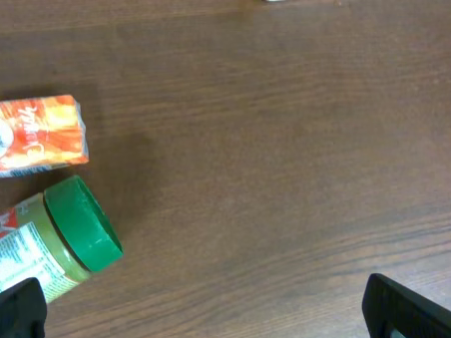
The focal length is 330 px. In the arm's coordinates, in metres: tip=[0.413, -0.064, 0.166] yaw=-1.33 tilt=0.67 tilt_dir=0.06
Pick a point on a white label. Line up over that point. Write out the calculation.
White label: at (16, 259)
Going straight down, the gripper lands at: (173, 263)
Error right in the picture ≈ -0.094 m
Error up in the picture ≈ 0.004 m
Picture right, in the arm's axes = (cos(yaw), sin(yaw)) = (cos(-1.33), sin(-1.33)) = (0.238, -0.971)
Picture up, in the arm's axes = (-sin(yaw), cos(yaw)) = (0.971, 0.238)
Move = error right × picture right + error up × picture up = -0.094 × (0.238, -0.971) + 0.004 × (0.971, 0.238) = (-0.018, 0.092) m
Goal = tip + move = (0.413, -0.064) + (-0.018, 0.092) = (0.395, 0.028) m
Distance to move = √((-0.018)² + 0.092²) = 0.094 m
Lined up before moving (within 0.02 m)? 0.094 ≥ 0.02, so no
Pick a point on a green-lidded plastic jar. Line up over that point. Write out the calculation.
Green-lidded plastic jar: at (49, 240)
Going straight down, the gripper lands at: (173, 263)
Error right in the picture ≈ -0.076 m
Error up in the picture ≈ 0.016 m
Picture right, in the arm's axes = (cos(yaw), sin(yaw)) = (cos(-1.33), sin(-1.33)) = (0.238, -0.971)
Picture up, in the arm's axes = (-sin(yaw), cos(yaw)) = (0.971, 0.238)
Move = error right × picture right + error up × picture up = -0.076 × (0.238, -0.971) + 0.016 × (0.971, 0.238) = (-0.003, 0.078) m
Goal = tip + move = (0.413, -0.064) + (-0.003, 0.078) = (0.410, 0.014) m
Distance to move = √((-0.003)² + 0.078²) = 0.078 m
Lined up before moving (within 0.02 m)? 0.078 ≥ 0.02, so no
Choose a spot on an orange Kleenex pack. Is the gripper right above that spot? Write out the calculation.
Orange Kleenex pack: at (29, 131)
Going straight down, the gripper lands at: (173, 263)
Error right in the picture ≈ -0.111 m
Error up in the picture ≈ 0.096 m
Picture right, in the arm's axes = (cos(yaw), sin(yaw)) = (cos(-1.33), sin(-1.33)) = (0.238, -0.971)
Picture up, in the arm's axes = (-sin(yaw), cos(yaw)) = (0.971, 0.238)
Move = error right × picture right + error up × picture up = -0.111 × (0.238, -0.971) + 0.096 × (0.971, 0.238) = (0.067, 0.131) m
Goal = tip + move = (0.413, -0.064) + (0.067, 0.131) = (0.480, 0.067) m
Distance to move = √(0.067² + 0.131²) = 0.147 m
Lined up (within 0.02 m)? 0.147 ≥ 0.02, so no
